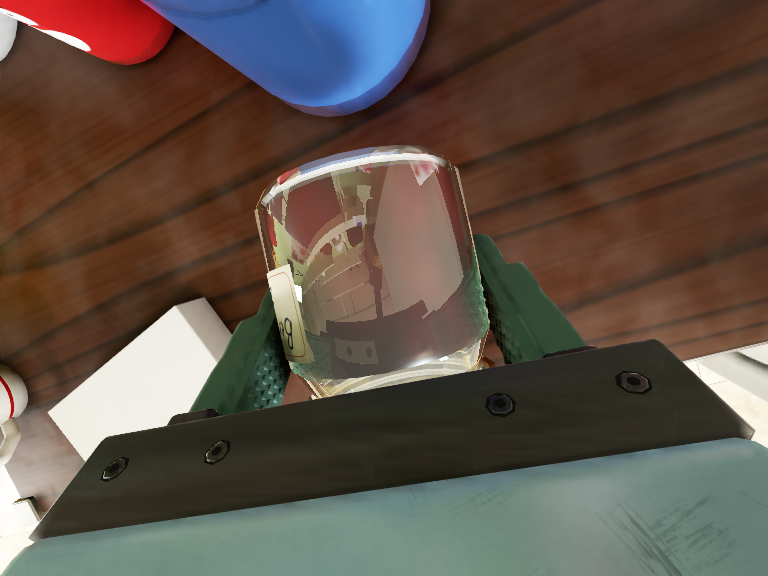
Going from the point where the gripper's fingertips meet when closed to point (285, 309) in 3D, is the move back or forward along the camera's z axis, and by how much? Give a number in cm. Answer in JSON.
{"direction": "back", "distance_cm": 4.4}

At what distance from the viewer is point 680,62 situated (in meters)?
0.175

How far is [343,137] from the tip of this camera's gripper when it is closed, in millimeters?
107

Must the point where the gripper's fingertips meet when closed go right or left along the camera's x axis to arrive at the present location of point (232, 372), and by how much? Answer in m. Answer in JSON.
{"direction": "left", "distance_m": 0.043}

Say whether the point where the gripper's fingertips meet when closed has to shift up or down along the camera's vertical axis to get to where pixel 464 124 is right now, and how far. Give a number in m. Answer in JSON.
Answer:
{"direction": "up", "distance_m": 0.088}

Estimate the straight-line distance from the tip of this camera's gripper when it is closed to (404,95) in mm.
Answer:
117

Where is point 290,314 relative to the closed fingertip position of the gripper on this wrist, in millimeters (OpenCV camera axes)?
(-27, 13, -46)

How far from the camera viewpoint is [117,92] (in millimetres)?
235

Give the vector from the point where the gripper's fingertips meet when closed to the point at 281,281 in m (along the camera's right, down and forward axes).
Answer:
(-0.030, 0.003, -0.046)

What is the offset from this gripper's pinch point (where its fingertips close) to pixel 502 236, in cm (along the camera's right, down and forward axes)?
(7.1, -2.5, 5.3)

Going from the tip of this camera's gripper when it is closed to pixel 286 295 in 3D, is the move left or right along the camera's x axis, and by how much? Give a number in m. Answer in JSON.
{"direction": "left", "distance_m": 0.029}

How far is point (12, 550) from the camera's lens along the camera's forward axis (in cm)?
158.9

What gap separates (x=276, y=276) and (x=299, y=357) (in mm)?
26

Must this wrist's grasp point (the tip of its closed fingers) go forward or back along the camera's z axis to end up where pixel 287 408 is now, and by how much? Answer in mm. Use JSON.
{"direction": "back", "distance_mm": 85}

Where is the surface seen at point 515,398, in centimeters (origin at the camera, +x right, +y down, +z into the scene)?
(2.2, 1.8, 5.8)

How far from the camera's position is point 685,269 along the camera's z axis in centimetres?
19.1

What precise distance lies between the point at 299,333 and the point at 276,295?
1.6 centimetres

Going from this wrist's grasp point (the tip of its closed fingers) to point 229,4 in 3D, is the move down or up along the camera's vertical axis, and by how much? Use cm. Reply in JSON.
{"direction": "up", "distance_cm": 7.6}

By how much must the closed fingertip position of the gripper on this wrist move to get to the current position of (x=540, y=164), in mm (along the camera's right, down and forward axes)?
(88, -64, 42)
